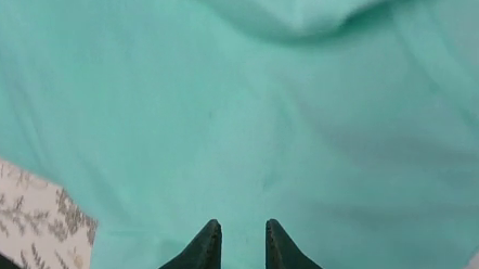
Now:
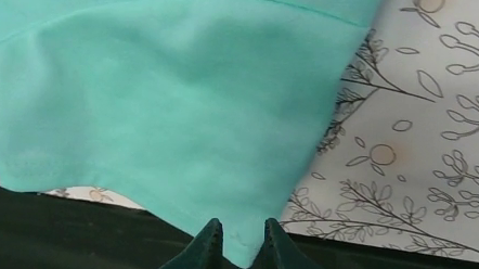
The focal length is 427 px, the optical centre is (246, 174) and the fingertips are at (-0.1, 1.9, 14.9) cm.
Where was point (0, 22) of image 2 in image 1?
[137, 218]
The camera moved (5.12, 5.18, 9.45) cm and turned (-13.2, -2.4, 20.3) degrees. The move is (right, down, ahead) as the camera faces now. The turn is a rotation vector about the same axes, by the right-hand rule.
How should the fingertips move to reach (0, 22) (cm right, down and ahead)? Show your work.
In image 1: (137, 218)
Lens distortion: small
Corrected for the turn = (137, 218) rotated by (13.2, 2.4, -20.3) degrees = (161, 153)
Parallax in x = 161 - 0 = 161 px
Pixels from centre = 161 - 246 = -85 px
Depth = (focal length * move right - pixels from centre * move ahead) / parallax = (427 * 5.12 - (-85) * 9.45) / 161 = (2186.24 - (-803.25)) / 161 = 2989.49 / 161 = 18.6 cm
Right of the camera ~ -10.9 cm
Down from the camera ~ -6.7 cm
Offset = (right, down, depth) - fingertips = (-10.9, -6.7, 18.6) - (-0.1, 1.9, 14.9) = (-10.8, -8.6, 3.7) cm
Would the fingertips close on that exact spot? no
